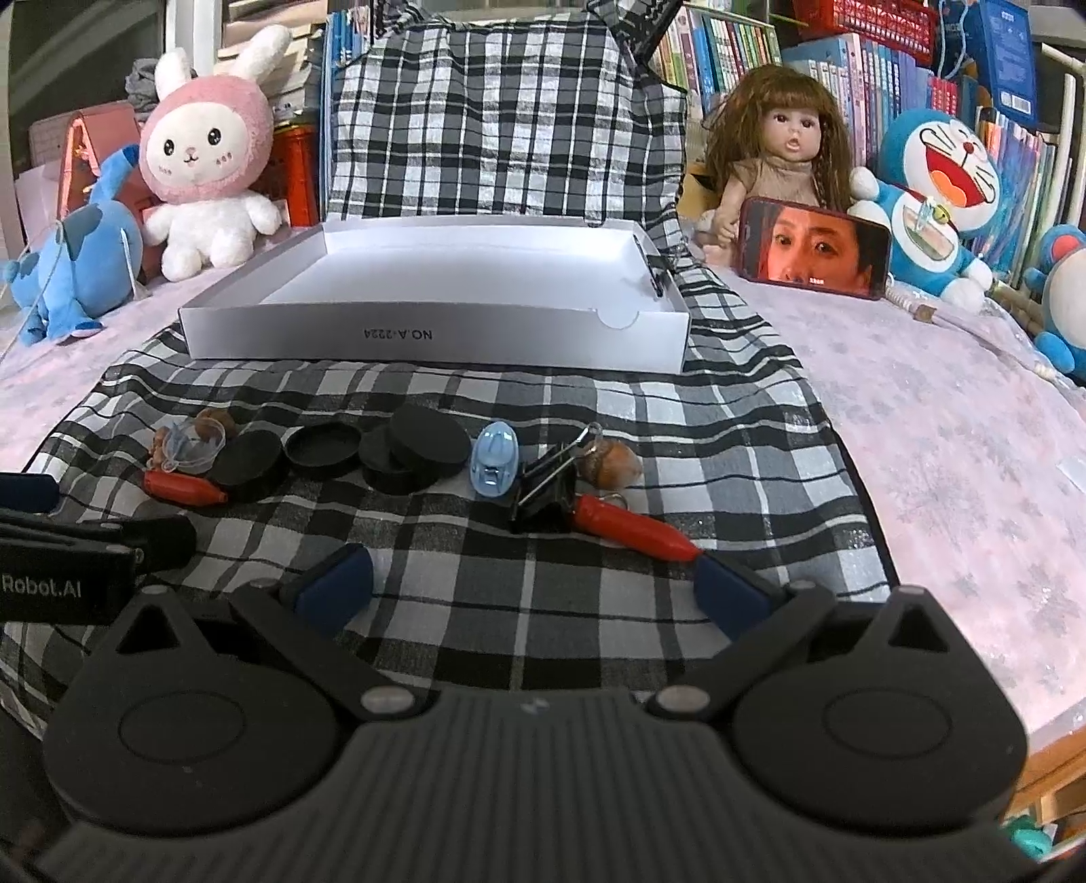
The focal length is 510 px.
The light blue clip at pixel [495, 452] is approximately 1.8 centimetres in width.
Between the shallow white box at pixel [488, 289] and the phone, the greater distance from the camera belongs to the phone.
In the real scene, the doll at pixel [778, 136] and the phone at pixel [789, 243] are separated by 12.2 centimetres, point to point.
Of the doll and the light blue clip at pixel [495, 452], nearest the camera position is the light blue clip.
